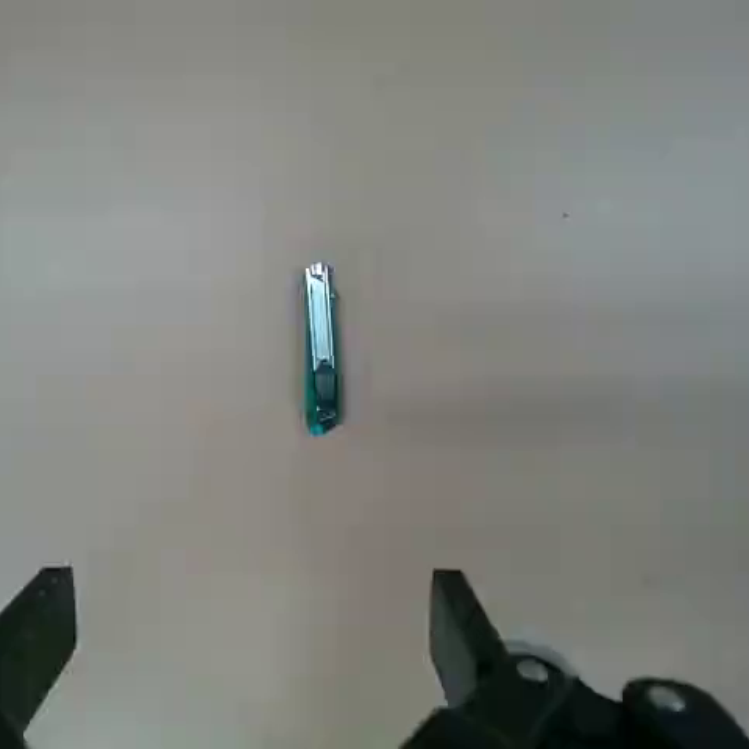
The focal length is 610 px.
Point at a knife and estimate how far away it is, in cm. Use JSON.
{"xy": [319, 345], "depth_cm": 60.5}
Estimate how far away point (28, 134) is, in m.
0.593
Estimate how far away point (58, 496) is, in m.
0.655
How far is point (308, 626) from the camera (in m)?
0.668
